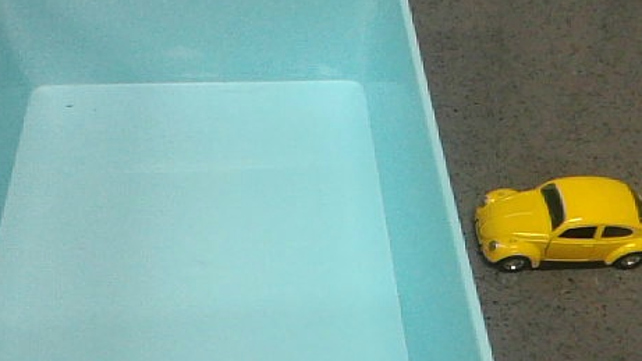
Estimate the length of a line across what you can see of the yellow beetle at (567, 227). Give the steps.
Physical size: about 4.7 cm
Edge pixels: (566, 177), (568, 261)
Size in the image = sqrt((568 - 566)^2 + (261 - 177)^2) = 84 px
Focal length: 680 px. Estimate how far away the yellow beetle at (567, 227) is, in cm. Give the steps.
Distance from the camera = focal length * physical size / size in the image = 680 * 4.7 / 84 = 38.0 cm
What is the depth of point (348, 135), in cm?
44.0
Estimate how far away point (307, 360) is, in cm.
34.9
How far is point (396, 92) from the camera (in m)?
0.37
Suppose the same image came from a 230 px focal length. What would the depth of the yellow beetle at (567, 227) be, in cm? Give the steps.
Distance from the camera = focal length * physical size / size in the image = 230 * 4.7 / 84 = 12.9 cm
